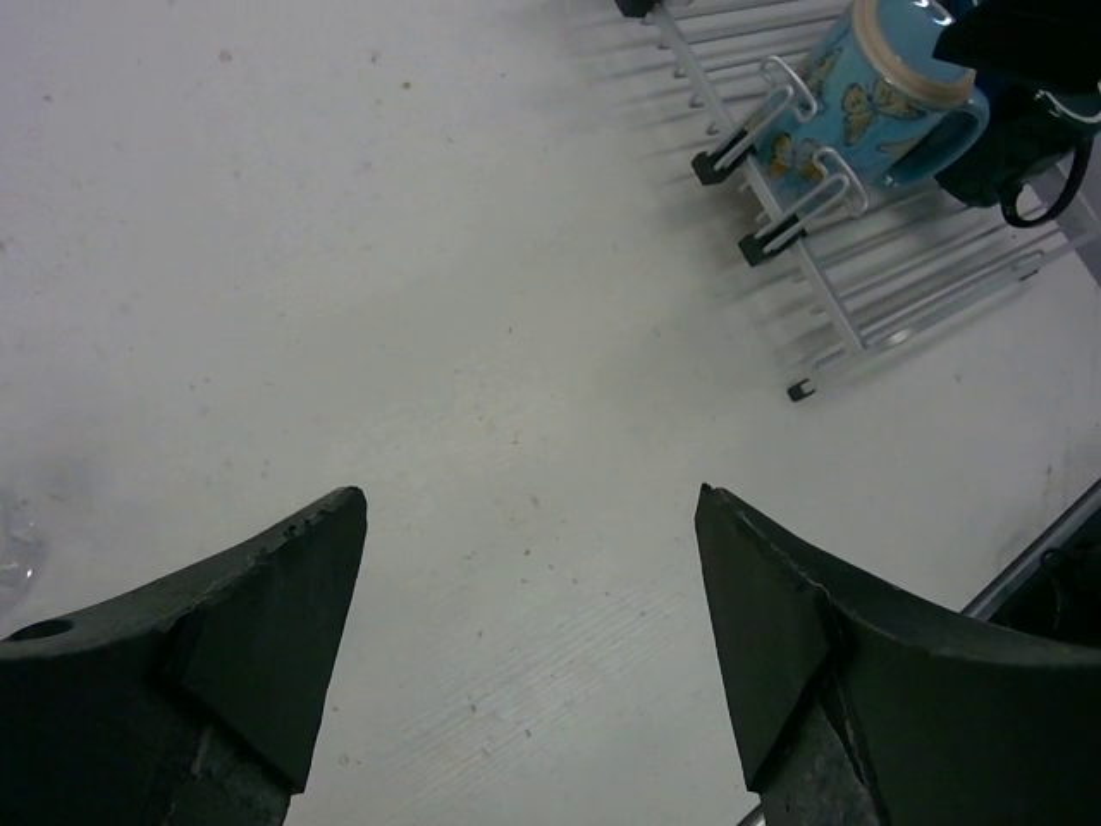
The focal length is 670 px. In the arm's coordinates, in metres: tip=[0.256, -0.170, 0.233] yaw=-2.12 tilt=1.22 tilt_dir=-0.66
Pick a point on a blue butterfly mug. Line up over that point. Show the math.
Blue butterfly mug: at (873, 76)
Going straight down, the gripper lands at: (408, 611)
Gap right in the picture ≈ 0.202 m
Gap up in the picture ≈ 0.266 m
Picture right, in the arm's axes = (cos(yaw), sin(yaw)) = (cos(-2.12), sin(-2.12)) = (-0.522, -0.853)
Picture up, in the arm's axes = (-sin(yaw), cos(yaw)) = (0.853, -0.522)
Move = gap right * picture right + gap up * picture up = 0.202 * (-0.522, -0.853) + 0.266 * (0.853, -0.522) = (0.121, -0.311) m
Target = tip + move = (0.256, -0.170) + (0.121, -0.311) = (0.377, -0.481) m
Length of the move = sqrt(0.121^2 + (-0.311)^2) = 0.334 m
Lined up before the move (within 0.02 m)? 0.334 >= 0.02, so no
